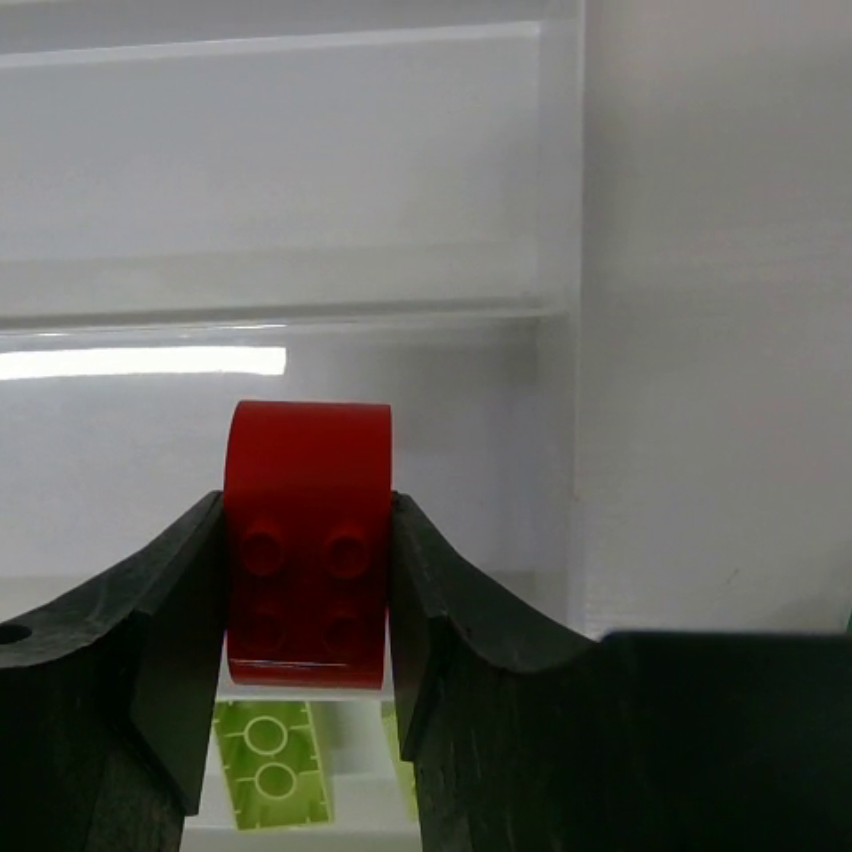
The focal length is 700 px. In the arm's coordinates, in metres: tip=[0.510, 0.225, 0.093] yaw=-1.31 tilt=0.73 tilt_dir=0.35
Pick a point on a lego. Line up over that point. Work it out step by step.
Lego: pixel (309, 462)
Where the gripper would land: (307, 510)
Offset right in the image ≈ 0.002 m
Offset up in the image ≈ 0.013 m
Image right, in the arm's axes = (cos(yaw), sin(yaw)) = (cos(-1.31), sin(-1.31)) = (0.258, -0.966)
Image up, in the arm's axes = (-sin(yaw), cos(yaw)) = (0.966, 0.258)
Move = offset right × image right + offset up × image up = 0.002 × (0.258, -0.966) + 0.013 × (0.966, 0.258) = (0.013, 0.001) m
Target = tip + move = (0.510, 0.225) + (0.013, 0.001) = (0.523, 0.226) m
Distance to move = √(0.013² + 0.001²) = 0.013 m
Lined up already (within 0.02 m)? 0.013 < 0.02, so yes
